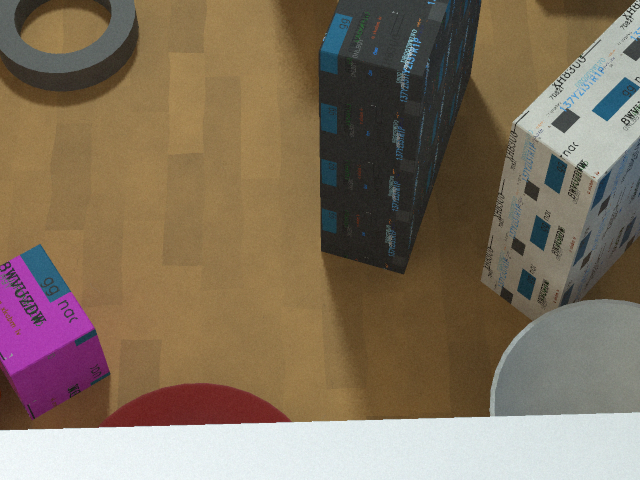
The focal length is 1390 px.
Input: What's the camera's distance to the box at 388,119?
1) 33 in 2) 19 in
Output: 1)
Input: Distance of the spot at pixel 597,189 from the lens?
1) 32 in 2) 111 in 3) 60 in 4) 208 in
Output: 1)
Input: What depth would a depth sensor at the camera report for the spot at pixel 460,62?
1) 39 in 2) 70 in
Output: 1)
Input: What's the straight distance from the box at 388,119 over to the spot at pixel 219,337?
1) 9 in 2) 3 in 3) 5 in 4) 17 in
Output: 1)
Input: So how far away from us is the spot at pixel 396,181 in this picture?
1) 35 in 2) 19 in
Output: 1)
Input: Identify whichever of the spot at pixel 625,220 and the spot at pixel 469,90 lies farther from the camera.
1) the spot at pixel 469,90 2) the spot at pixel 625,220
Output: 1)
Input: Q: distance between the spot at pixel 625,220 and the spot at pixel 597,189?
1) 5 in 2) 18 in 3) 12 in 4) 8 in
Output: 1)
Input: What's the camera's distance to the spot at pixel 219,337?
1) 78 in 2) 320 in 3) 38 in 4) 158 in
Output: 3)
